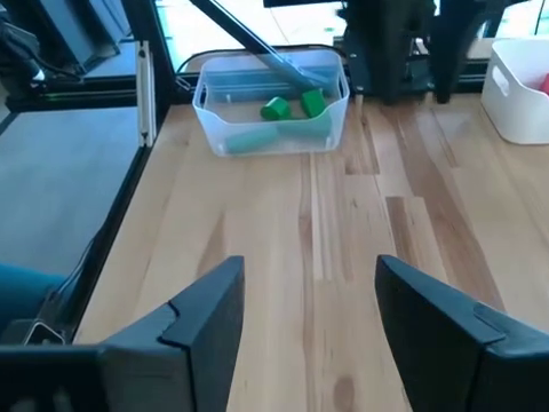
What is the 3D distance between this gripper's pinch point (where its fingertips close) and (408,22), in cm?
22.5

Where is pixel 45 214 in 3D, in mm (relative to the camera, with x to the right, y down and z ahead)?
(-950, 36, 1544)

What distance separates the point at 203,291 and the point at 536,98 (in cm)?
50.9

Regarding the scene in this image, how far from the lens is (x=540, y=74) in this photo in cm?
55.1

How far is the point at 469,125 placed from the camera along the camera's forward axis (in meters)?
0.522

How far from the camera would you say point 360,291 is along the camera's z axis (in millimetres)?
360

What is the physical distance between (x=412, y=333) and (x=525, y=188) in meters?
0.447

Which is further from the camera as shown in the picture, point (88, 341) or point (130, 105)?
point (130, 105)

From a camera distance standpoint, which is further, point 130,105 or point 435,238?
point 130,105

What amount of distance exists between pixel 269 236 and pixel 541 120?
37.1 centimetres

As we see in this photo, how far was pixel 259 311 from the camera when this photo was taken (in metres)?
0.353

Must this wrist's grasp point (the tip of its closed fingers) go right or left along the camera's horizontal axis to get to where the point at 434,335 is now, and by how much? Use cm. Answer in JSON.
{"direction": "right", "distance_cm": 2.0}

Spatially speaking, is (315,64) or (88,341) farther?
(315,64)

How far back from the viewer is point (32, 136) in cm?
195.6

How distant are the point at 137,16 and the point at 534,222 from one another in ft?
1.854

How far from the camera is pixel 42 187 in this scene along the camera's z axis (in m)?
1.666

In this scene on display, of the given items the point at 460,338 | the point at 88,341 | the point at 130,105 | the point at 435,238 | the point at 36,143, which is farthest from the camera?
the point at 36,143

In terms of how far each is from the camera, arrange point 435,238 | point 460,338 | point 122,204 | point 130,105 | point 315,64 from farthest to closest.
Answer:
point 130,105 > point 315,64 > point 122,204 > point 435,238 > point 460,338

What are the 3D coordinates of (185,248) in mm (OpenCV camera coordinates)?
(-97, 47, 411)

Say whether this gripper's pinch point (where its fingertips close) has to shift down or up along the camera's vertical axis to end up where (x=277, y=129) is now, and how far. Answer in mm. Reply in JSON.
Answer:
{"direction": "up", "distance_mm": 116}

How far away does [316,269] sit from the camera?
38.0 centimetres

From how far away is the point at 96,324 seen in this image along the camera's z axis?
0.356 m

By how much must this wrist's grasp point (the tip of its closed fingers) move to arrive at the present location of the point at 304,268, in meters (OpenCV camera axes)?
(0.019, 0.045, 0.274)

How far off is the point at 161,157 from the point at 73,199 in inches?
50.36

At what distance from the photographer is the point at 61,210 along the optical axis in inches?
61.27

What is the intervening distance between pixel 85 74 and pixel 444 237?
63.8cm

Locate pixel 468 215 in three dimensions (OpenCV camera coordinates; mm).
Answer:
(219, 11, 414)
